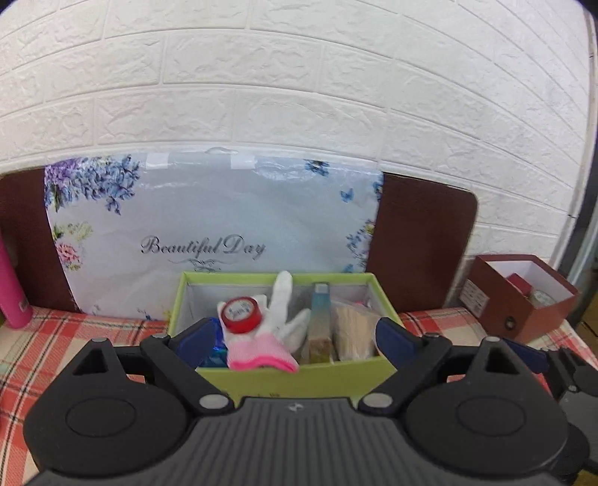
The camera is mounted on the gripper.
1. Give a pixel on an upright teal carton, and its distance along the optical axis in cm.
[320, 322], 31.5 centimeters
2. Is a white-and-pink glove in the frame? True or false?
true
3. Give me the range from the camera to the red tape roll.
31.5 centimeters
